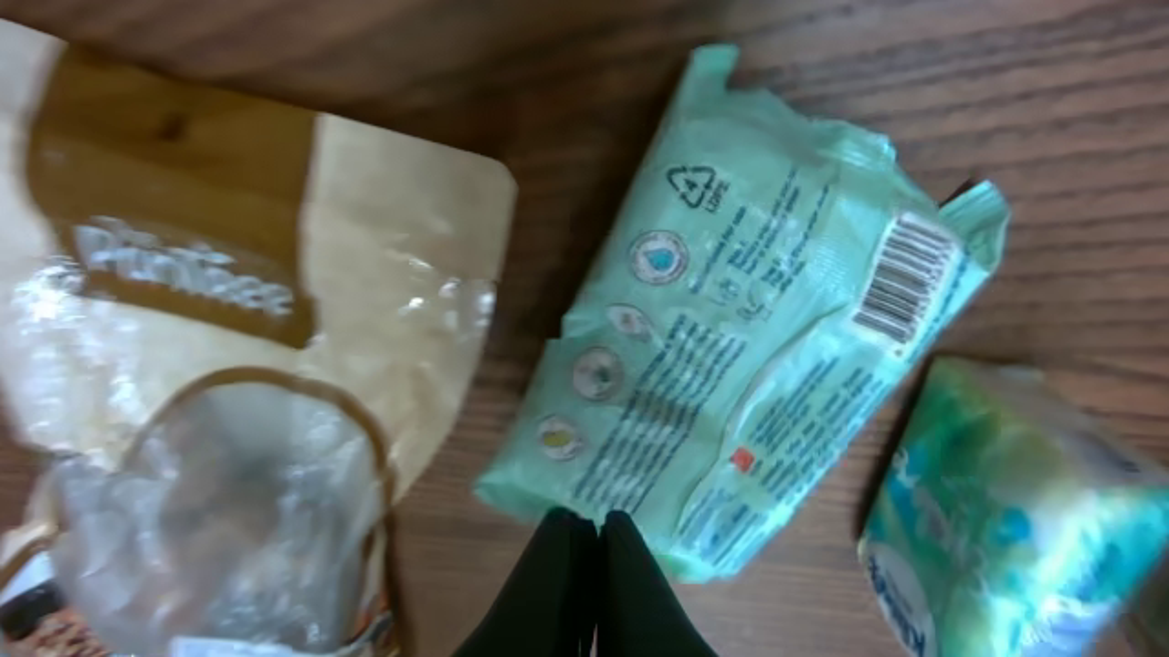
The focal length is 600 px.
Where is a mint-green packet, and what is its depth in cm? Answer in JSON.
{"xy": [768, 365], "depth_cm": 13.5}
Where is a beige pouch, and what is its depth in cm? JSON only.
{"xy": [238, 347], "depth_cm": 15.3}
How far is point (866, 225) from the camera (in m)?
0.121
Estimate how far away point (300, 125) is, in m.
0.126
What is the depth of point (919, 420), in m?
0.152
